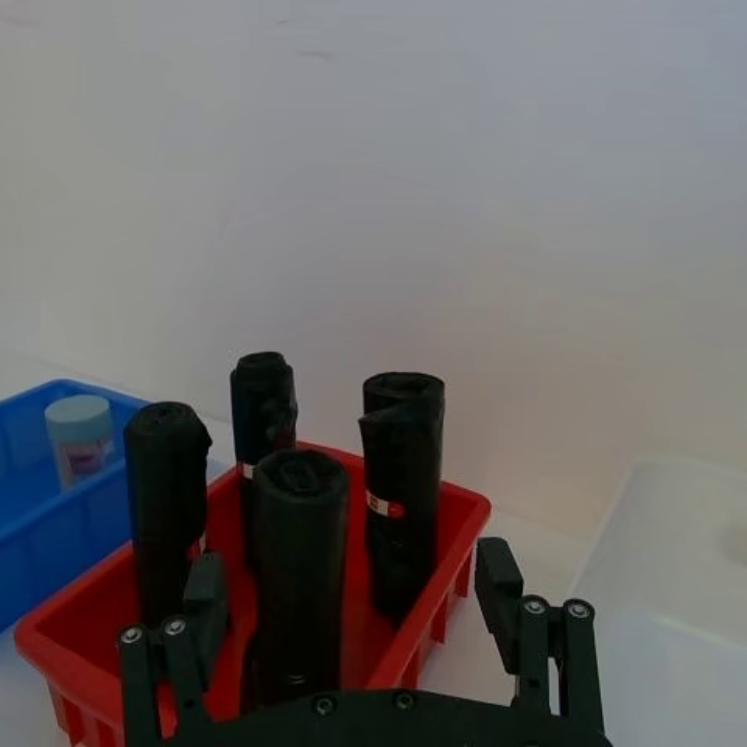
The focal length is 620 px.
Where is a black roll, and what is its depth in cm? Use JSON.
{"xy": [168, 439], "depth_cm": 29.4}
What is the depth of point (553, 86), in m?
0.40
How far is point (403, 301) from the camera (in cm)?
50.2
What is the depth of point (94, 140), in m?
0.62
